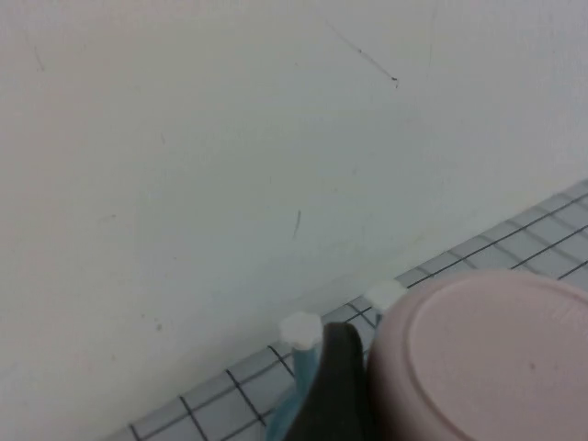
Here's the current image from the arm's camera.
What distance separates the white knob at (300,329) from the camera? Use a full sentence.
From the lens, the white knob at (300,329) is about 384 mm away.
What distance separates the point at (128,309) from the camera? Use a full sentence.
From the lens, the point at (128,309) is about 455 mm away.
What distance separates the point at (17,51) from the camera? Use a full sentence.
From the lens, the point at (17,51) is about 323 mm away.
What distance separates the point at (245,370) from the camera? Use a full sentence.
From the lens, the point at (245,370) is about 579 mm away.
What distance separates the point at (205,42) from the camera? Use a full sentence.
From the lens, the point at (205,42) is about 386 mm away.
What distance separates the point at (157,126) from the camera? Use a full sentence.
From the lens, the point at (157,126) is about 397 mm away.
